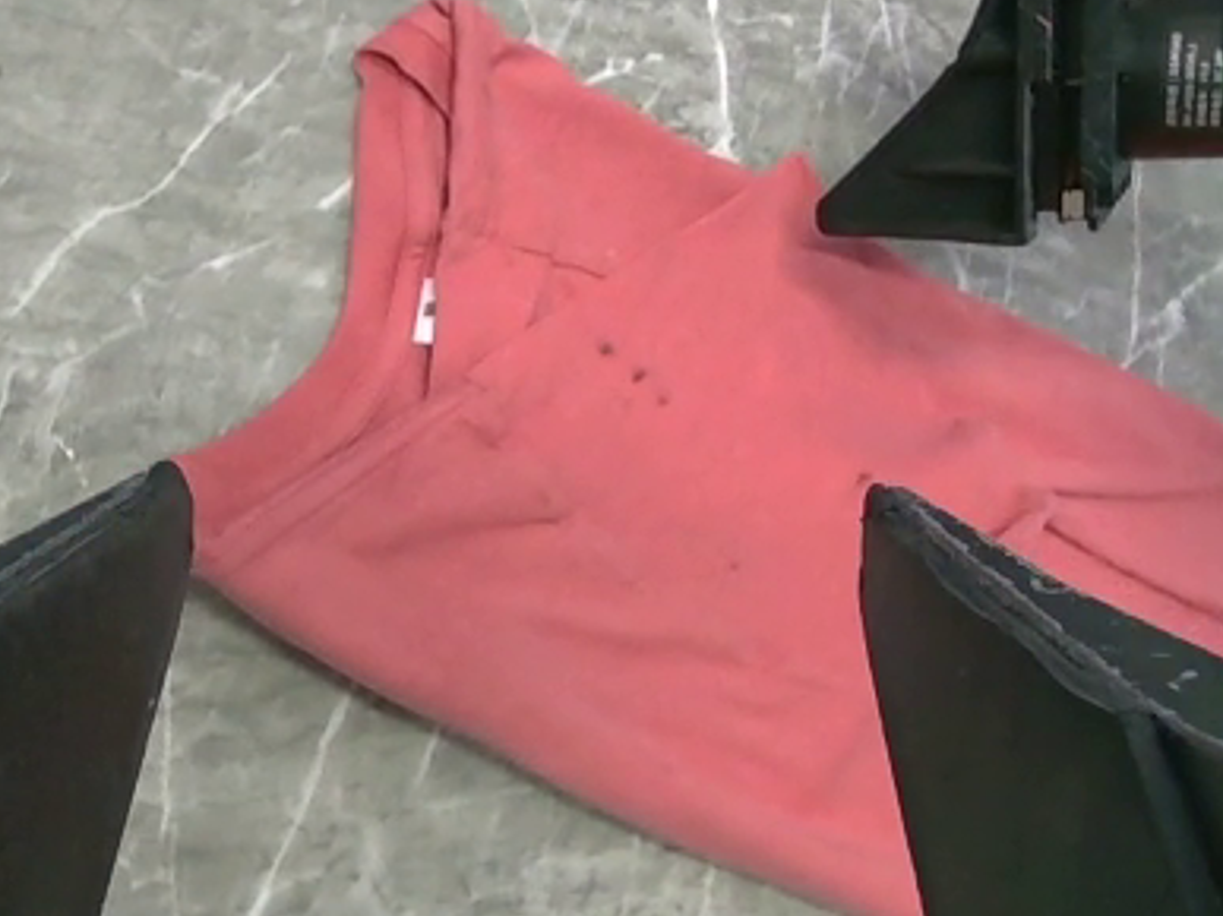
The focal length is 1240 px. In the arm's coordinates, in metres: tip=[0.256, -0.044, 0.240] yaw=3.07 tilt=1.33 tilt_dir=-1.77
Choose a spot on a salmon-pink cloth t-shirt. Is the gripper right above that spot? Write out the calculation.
Salmon-pink cloth t-shirt: at (551, 503)
Going straight down, the gripper lands at: (162, 725)
Error right in the image ≈ 0.110 m
Error up in the image ≈ 0.076 m
Image right, in the arm's axes = (cos(yaw), sin(yaw)) = (cos(3.07), sin(3.07)) = (-0.997, 0.072)
Image up, in the arm's axes = (-sin(yaw), cos(yaw)) = (-0.072, -0.997)
Move = error right × image right + error up × image up = 0.110 × (-0.997, 0.072) + 0.076 × (-0.072, -0.997) = (-0.115, -0.068) m
New position = tip + move = (0.256, -0.044) + (-0.115, -0.068) = (0.141, -0.112) m
Length of the move = √((-0.115)² + (-0.068)²) = 0.134 m
Lined up (within 0.02 m)? 0.134 ≥ 0.02, so no
